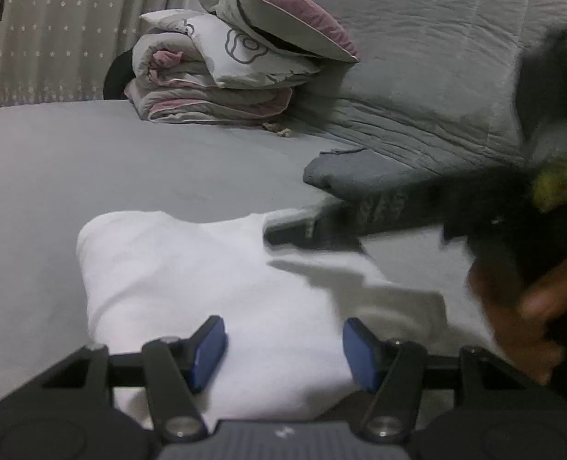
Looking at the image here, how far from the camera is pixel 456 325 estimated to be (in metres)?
0.25

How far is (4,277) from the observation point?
18.6 cm

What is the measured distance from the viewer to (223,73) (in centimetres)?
82.9

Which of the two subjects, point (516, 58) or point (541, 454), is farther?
point (516, 58)

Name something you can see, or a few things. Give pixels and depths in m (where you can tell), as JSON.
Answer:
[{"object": "pale grey sheet", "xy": [56, 177], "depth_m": 0.377}, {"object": "pink-edged pillow", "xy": [279, 12], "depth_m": 0.731}, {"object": "dark grey folded cloth", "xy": [361, 177], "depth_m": 0.495}, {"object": "white garment", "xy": [214, 283]}, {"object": "grey quilted blanket", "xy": [449, 72], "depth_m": 0.708}]

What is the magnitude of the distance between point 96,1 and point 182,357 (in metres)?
2.48

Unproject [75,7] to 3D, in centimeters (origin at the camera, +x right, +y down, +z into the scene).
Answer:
(-132.9, -144.9, 158.0)

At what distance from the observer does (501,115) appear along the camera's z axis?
60.6 centimetres

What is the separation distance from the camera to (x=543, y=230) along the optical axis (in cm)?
11.6

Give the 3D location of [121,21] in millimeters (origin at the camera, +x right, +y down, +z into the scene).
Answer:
(-1078, -1406, 1822)

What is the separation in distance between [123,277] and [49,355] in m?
0.06

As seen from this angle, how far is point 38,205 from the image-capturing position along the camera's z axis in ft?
0.97

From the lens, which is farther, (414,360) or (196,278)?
(196,278)

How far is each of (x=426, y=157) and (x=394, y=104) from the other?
165 millimetres

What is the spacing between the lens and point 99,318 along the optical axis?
0.15 metres

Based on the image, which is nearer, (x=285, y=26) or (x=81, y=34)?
(x=285, y=26)

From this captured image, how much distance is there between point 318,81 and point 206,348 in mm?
1033

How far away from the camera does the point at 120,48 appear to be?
190.6cm
